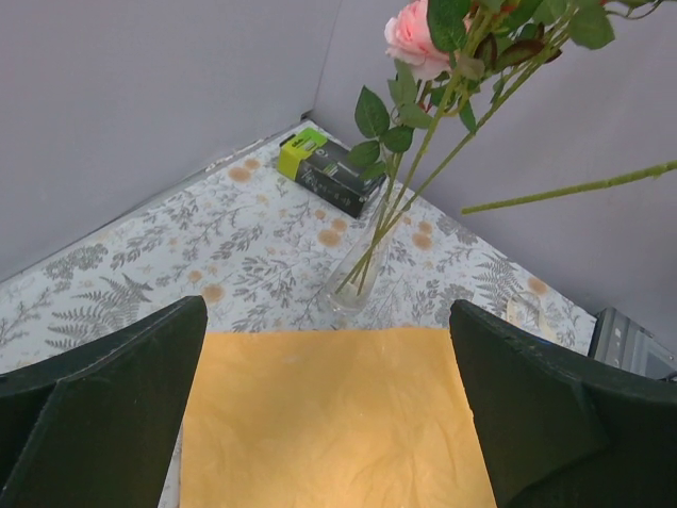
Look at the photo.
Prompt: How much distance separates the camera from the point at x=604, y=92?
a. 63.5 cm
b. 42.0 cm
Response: a

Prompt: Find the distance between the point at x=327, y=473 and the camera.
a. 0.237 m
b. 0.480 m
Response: b

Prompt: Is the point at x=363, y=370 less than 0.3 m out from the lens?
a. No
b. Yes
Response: a

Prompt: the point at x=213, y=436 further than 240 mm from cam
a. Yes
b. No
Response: a

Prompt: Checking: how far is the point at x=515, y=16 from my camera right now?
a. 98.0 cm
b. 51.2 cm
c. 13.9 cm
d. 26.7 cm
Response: d

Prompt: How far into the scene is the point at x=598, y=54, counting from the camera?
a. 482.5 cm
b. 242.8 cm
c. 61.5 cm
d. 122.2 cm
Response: c

